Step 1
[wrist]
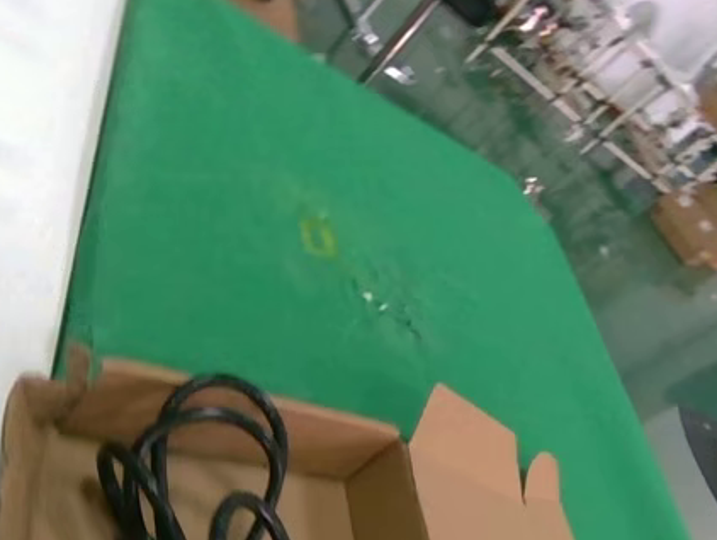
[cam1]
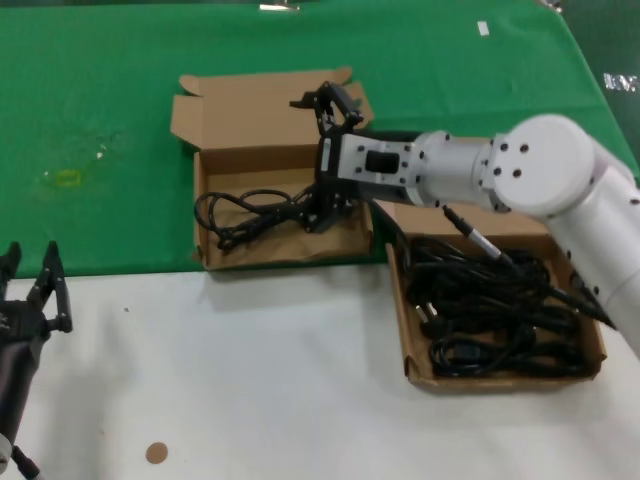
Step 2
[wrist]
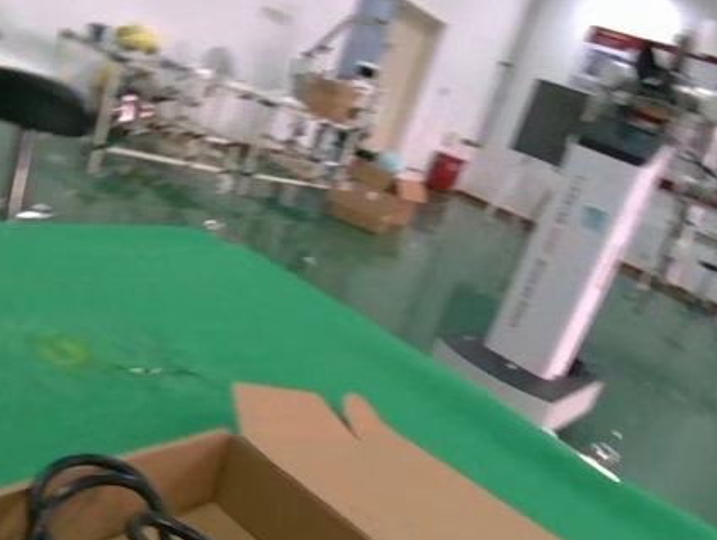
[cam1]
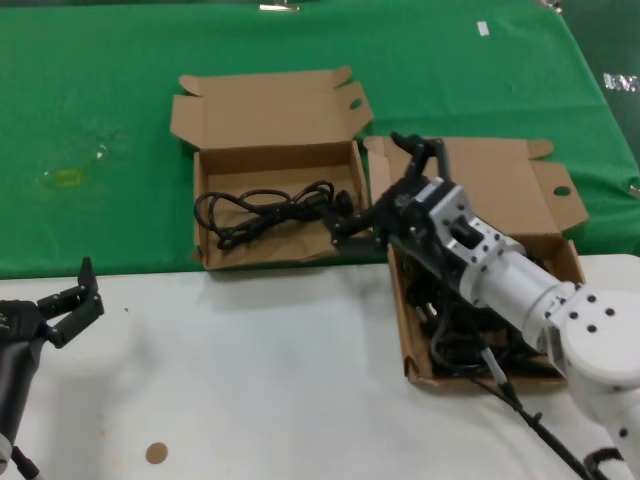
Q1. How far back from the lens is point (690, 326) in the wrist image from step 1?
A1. It's 3871 mm away.

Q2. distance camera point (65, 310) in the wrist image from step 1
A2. Estimated at 359 mm.

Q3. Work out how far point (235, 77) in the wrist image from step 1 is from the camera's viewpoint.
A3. I'd say 615 mm.

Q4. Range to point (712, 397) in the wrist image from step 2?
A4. Looks like 3870 mm.

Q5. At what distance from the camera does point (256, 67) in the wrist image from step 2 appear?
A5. Point (256, 67) in the wrist image from step 2 sits about 5570 mm away.

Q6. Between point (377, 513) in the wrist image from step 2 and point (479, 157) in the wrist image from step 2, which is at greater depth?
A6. Point (479, 157) in the wrist image from step 2 sits farther back.

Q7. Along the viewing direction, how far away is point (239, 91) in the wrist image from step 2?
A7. It's 4833 mm away.

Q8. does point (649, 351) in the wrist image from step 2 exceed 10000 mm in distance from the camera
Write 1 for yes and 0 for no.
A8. 0

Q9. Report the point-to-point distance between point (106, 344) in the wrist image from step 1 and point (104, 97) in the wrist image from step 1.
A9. About 222 mm apart.

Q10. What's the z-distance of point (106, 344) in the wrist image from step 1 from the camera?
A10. Approximately 350 mm.

